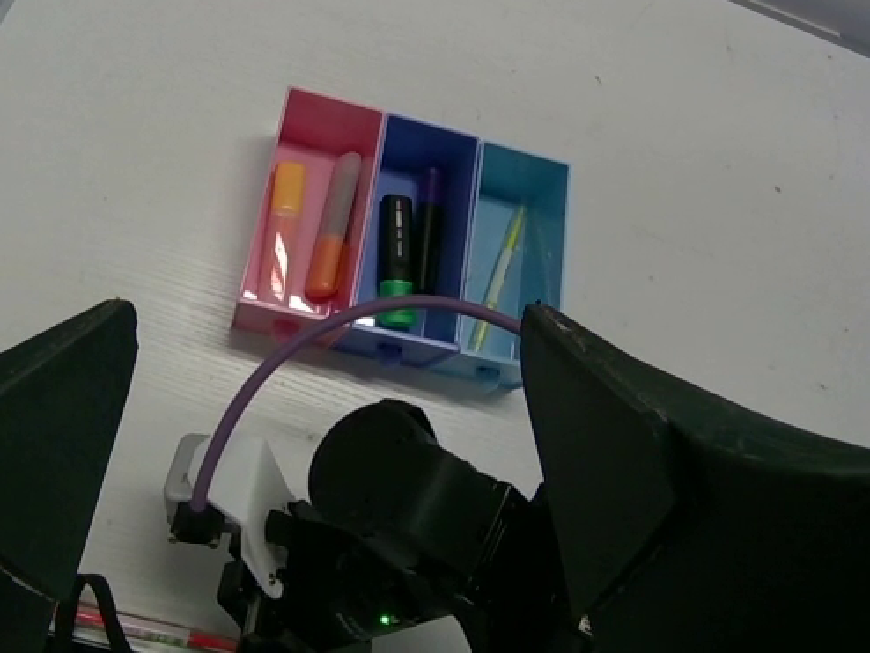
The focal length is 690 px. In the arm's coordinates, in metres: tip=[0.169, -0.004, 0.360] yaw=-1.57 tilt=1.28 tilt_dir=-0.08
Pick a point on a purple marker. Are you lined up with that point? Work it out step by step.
Purple marker: at (427, 250)
Where the gripper would land if it went straight down: (210, 451)
Gap right in the image ≈ 0.149 m
Gap up in the image ≈ 0.150 m
Image right, in the arm's axes = (cos(yaw), sin(yaw)) = (cos(-1.57), sin(-1.57)) = (0.001, -1.000)
Image up, in the arm's axes = (-sin(yaw), cos(yaw)) = (1.000, 0.001)
Move = gap right · image right + gap up · image up = 0.149 · (0.001, -1.000) + 0.150 · (1.000, 0.001) = (0.150, -0.149) m
Target = tip + move = (0.169, -0.004) + (0.150, -0.149) = (0.319, -0.153) m
Distance to move = √(0.150² + (-0.149)²) = 0.211 m
Lined up (within 0.02 m)? 0.211 ≥ 0.02, so no
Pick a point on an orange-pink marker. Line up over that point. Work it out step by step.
Orange-pink marker: at (279, 250)
Where the gripper would land if it went straight down: (210, 451)
Gap right in the image ≈ 0.037 m
Gap up in the image ≈ 0.144 m
Image right, in the arm's axes = (cos(yaw), sin(yaw)) = (cos(-1.57), sin(-1.57)) = (0.001, -1.000)
Image up, in the arm's axes = (-sin(yaw), cos(yaw)) = (1.000, 0.001)
Move = gap right · image right + gap up · image up = 0.037 · (0.001, -1.000) + 0.144 · (1.000, 0.001) = (0.144, -0.037) m
Target = tip + move = (0.169, -0.004) + (0.144, -0.037) = (0.313, -0.041) m
Distance to move = √(0.144² + (-0.037)²) = 0.149 m
Lined up before moving (within 0.02 m)? 0.149 ≥ 0.02, so no
